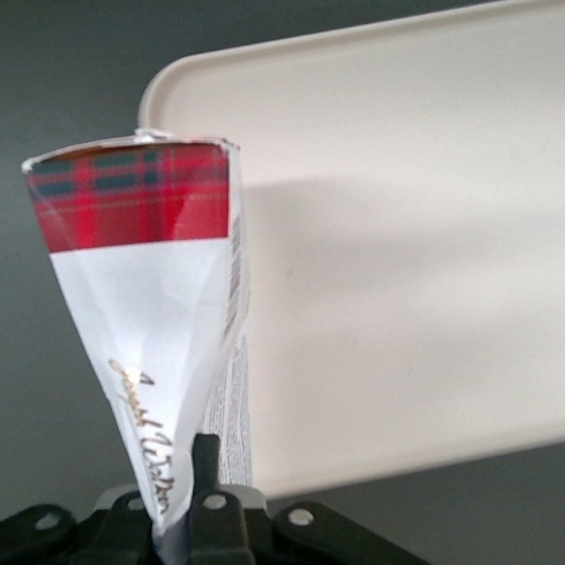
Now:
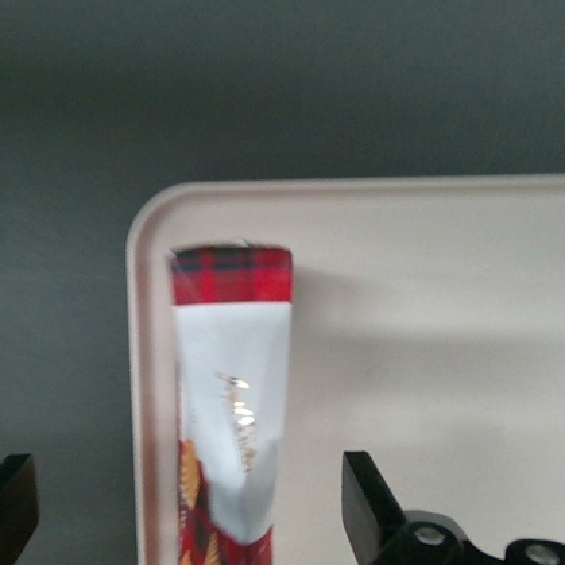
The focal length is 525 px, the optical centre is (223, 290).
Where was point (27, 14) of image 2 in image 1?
out of view
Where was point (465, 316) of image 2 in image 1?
[445, 128]
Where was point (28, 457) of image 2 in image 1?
on the gripper
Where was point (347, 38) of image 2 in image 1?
out of view
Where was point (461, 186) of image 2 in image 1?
[431, 15]
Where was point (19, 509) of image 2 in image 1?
on the gripper
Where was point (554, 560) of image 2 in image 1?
on the gripper
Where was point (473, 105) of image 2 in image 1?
out of view
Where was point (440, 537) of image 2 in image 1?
on the gripper
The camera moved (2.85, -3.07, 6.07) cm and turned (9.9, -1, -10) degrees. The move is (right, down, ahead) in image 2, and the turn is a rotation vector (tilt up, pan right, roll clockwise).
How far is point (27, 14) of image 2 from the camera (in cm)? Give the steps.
Same point in image 1: out of view, so can't triangulate
Estimated depth ≈ 26.1 cm
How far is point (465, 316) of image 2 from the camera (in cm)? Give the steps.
Same point in image 1: (445, 128)
Lens distortion: small
Without the rotation = (445, 128) rotated by (-9.9, 1, 10) degrees = (465, 262)
Disparity in y = 262 − 316 = -54 px
Pixels from centre = 262 − 290 = -28 px
Depth = (focal length × move down − pixels from centre × move ahead) ÷ disparity = (525 × (-3.07) − (-28) × 6.07) ÷ (-54) = (-1611.75 − (-169.96)) ÷ (-54) = -1441.79 ÷ (-54) = 26.7 cm
